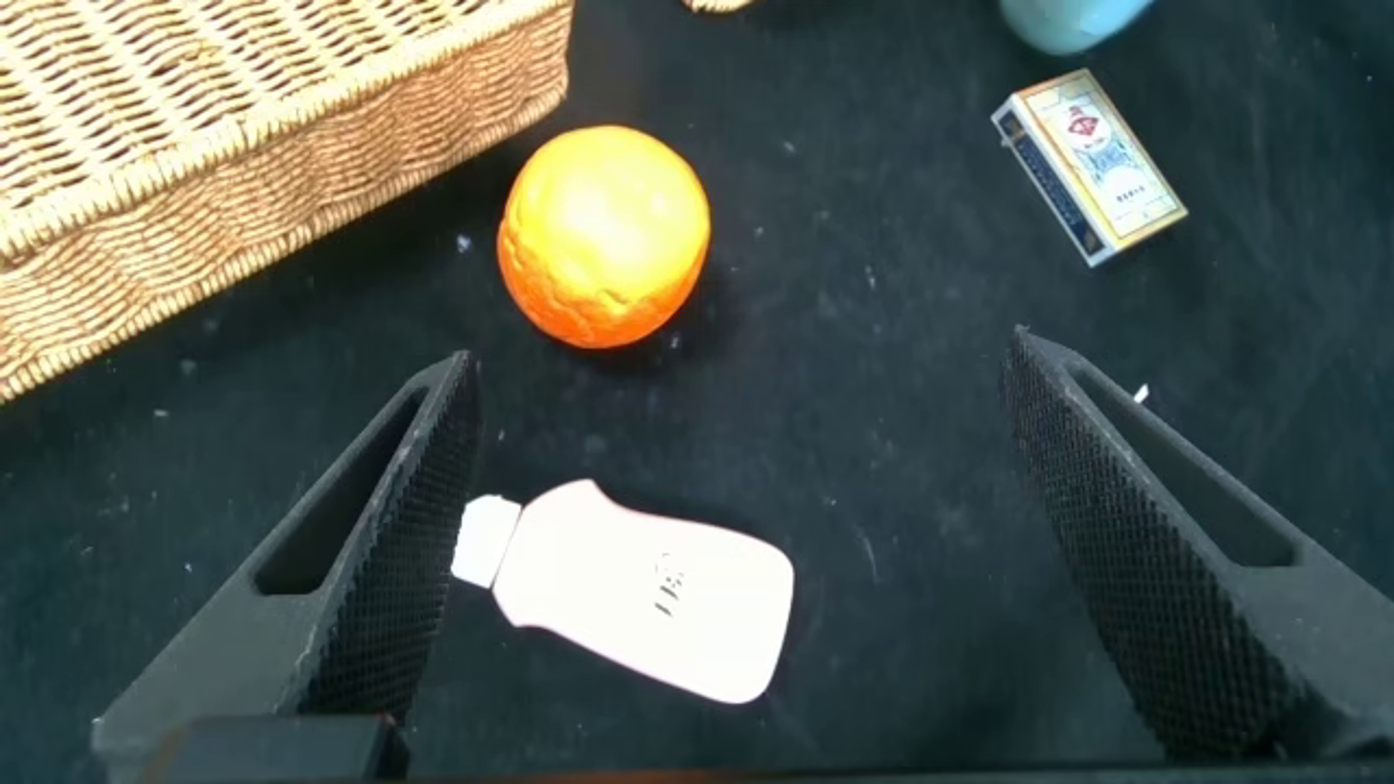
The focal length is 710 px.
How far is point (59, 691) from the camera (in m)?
0.20
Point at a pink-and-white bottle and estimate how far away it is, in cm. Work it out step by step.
Location: (632, 589)
Endpoints: (598, 653), (647, 514)
Span in pixels = sqrt((647 - 598)^2 + (653 - 514)^2) = 147 px
Real span ≈ 4.6 cm
Distance from the camera = focal length * real span / span in pixels = 710 * 4.6 / 147 = 22.2 cm
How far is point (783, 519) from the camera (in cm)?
27.4
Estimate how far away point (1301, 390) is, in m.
0.37
